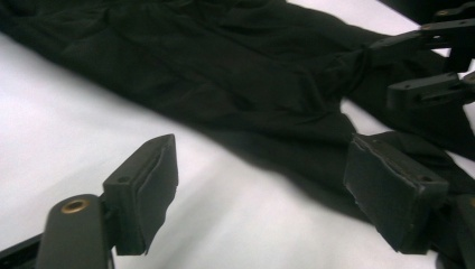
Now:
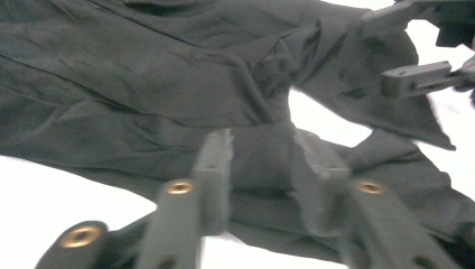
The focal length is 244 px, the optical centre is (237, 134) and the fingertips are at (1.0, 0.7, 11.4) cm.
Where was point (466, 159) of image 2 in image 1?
out of view
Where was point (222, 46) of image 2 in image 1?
[291, 60]
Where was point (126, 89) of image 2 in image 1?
[226, 82]
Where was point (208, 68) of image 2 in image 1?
[281, 74]
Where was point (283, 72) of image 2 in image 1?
[341, 80]
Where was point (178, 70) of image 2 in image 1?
[260, 73]
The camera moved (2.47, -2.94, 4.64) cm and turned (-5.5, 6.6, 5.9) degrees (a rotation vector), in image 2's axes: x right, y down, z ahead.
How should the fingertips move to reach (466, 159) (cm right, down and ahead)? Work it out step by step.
In image 1: out of view, so can't triangulate
Estimated depth: about 20.9 cm
Right of the camera: about 19.8 cm
Down from the camera: about 2.2 cm
Offset = (right, down, depth) - fingertips = (19.8, 2.2, 20.9) - (1.0, 0.7, 11.4) = (18.8, 1.5, 9.5) cm
If I closed now, would that point be between the fingertips? no
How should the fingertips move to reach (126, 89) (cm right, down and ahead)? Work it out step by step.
In image 1: (226, 82)
Lens distortion: small
Corrected for the turn = (226, 82) rotated by (5.5, -6.6, -5.9) degrees = (190, 59)
Parallax in x = 190 - 126 = 64 px
Pixels from centre = 190 - 237 = -47 px
Depth = (focal length * move right - pixels from centre * move ahead) / parallax = (244 * 2.47 - (-47) * 4.64) / 64 = (602.68 - (-218.08)) / 64 = 820.76 / 64 = 12.8 cm
Right of the camera = (x - centre x) * depth / focal length = (126 - 237) * 12.8 / 244 = -5.8 cm
Down from the camera = (y - centre y) * depth / focal length = (89 - 134) * 12.8 / 244 = -2.4 cm
Offset = (right, down, depth) - fingertips = (-5.8, -2.4, 12.8) - (1.0, 0.7, 11.4) = (-6.8, -3.1, 1.4) cm
If I closed now, would that point be between the fingertips? no
